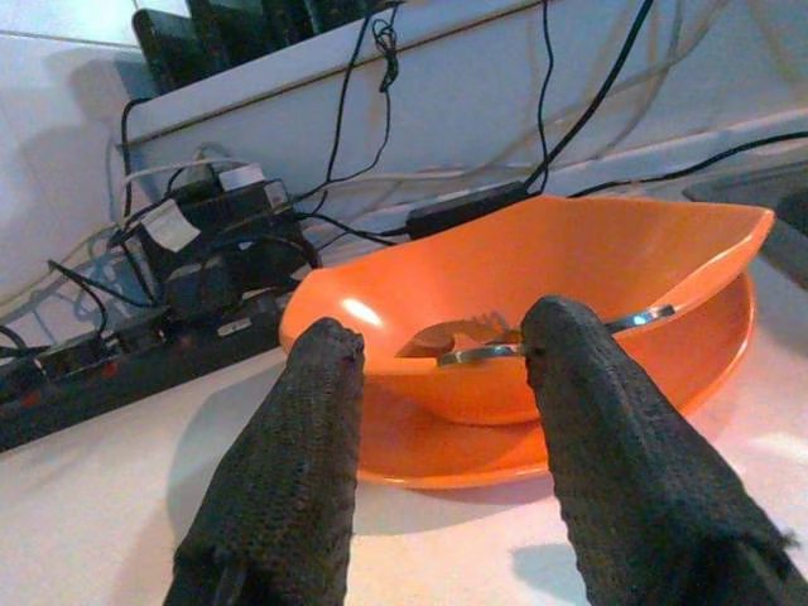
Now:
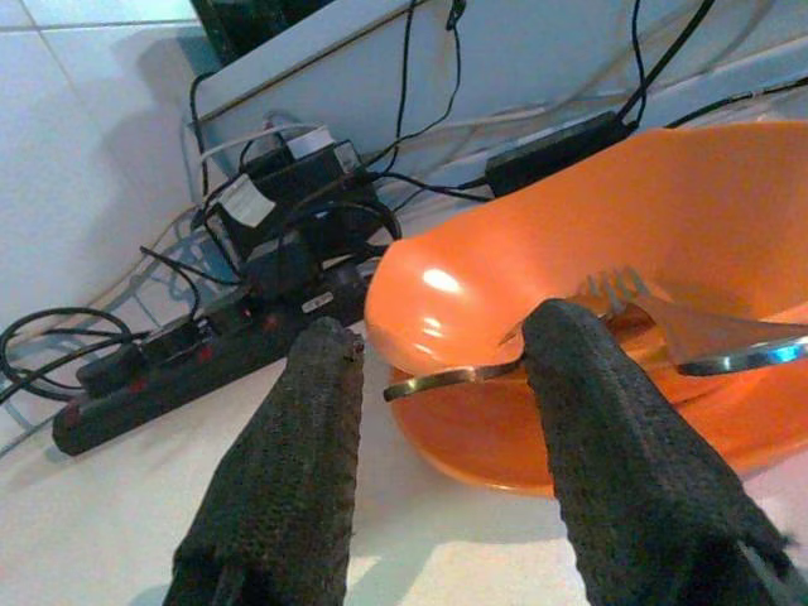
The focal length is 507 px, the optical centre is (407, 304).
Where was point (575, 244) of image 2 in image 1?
[477, 284]
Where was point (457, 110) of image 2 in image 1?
[384, 163]
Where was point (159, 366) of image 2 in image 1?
[56, 381]
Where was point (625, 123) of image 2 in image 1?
[530, 192]
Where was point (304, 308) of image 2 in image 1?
[220, 332]
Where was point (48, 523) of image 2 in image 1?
out of view
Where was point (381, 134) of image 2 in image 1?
[312, 176]
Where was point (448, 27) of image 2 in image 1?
[381, 90]
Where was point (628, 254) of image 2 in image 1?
[520, 295]
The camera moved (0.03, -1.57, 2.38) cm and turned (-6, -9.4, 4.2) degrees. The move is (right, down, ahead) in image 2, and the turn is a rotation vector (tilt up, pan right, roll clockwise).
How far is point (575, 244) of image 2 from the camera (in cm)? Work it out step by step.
Match in image 1: (477, 284)
Lens distortion: small
Without the rotation = (477, 284) rotated by (6, 9.4, -4.2) degrees = (562, 220)
Parallax in y = 220 - 244 = -24 px
Pixels from centre = 220 - 304 = -84 px
Depth = (focal length * move down - pixels from centre * move ahead) / parallax = (507 * (-1.57) - (-84) * 2.38) / (-24) = (-795.99 - (-199.92)) / (-24) = -596.07 / (-24) = 24.8 cm
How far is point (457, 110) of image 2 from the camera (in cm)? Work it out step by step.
Match in image 1: (384, 163)
Lens distortion: small
Without the rotation = (384, 163) rotated by (6, 9.4, -4.2) degrees = (455, 102)
Parallax in y = 102 - 110 = -8 px, too small to triangulate
Depth by eye ≈ 53.8 cm
